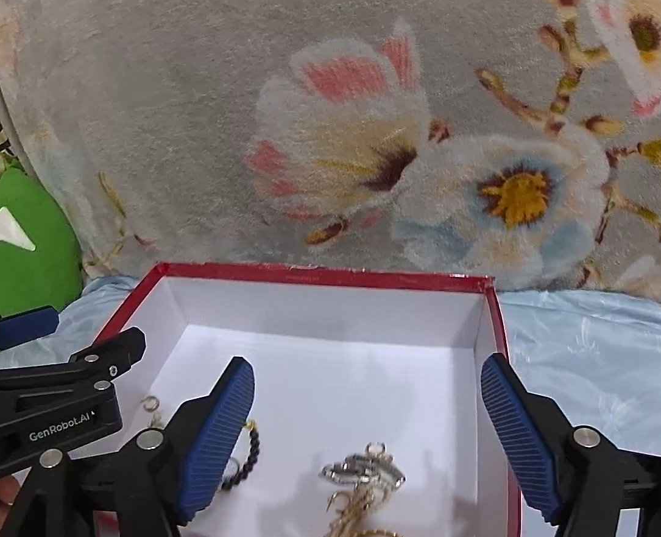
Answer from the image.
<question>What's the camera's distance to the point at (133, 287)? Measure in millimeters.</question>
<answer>531 mm</answer>
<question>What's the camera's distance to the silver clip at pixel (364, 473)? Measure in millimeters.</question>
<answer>248 mm</answer>
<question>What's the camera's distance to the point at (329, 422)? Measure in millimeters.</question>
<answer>300 mm</answer>
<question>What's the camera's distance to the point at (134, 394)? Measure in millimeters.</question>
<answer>322 mm</answer>
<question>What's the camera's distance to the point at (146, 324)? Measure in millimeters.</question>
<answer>349 mm</answer>
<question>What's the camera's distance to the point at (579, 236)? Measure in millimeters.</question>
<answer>324 mm</answer>
